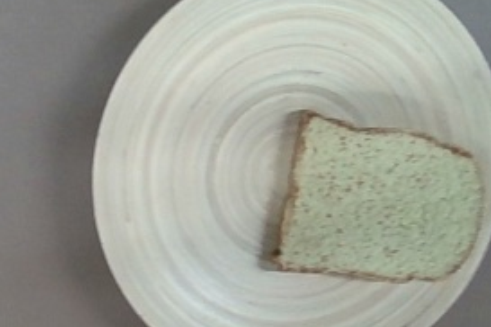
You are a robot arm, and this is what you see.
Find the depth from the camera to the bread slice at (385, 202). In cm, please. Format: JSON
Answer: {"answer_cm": 50.7}
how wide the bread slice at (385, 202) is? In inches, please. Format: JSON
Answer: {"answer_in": 5.6}
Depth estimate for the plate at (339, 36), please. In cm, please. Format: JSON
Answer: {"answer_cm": 48.7}
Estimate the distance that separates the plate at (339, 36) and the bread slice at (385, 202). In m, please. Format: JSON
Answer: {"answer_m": 0.123}
